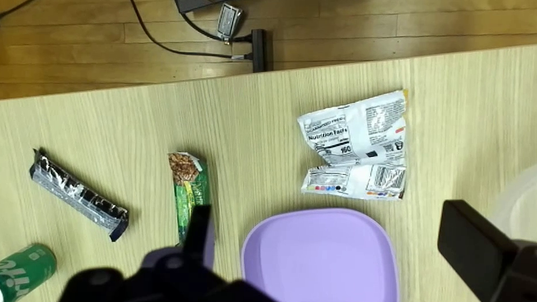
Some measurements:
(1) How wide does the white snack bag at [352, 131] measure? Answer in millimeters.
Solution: 65 millimeters
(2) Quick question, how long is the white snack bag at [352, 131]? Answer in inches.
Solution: 4.6 inches
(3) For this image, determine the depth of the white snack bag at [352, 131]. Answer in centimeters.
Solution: 46.4 centimeters
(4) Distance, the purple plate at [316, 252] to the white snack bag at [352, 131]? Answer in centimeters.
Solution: 16.2 centimeters
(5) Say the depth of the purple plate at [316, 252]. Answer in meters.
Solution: 0.530 meters
